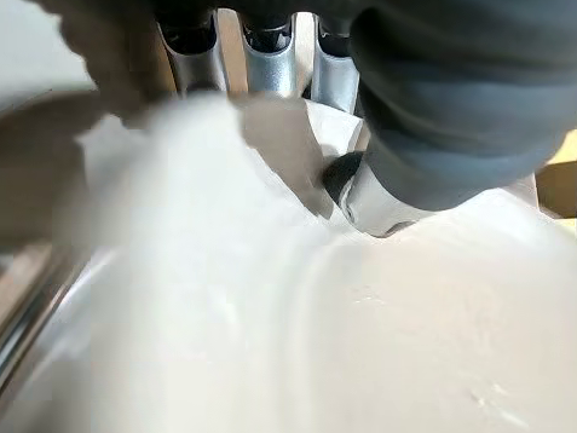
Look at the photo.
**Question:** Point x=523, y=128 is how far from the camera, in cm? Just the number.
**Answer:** 6.0

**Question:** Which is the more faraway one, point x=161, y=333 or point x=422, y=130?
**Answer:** point x=161, y=333

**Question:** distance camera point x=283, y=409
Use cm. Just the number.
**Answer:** 10.8

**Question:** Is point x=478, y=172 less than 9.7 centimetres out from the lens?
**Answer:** yes

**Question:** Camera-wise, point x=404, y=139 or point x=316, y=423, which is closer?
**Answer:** point x=404, y=139

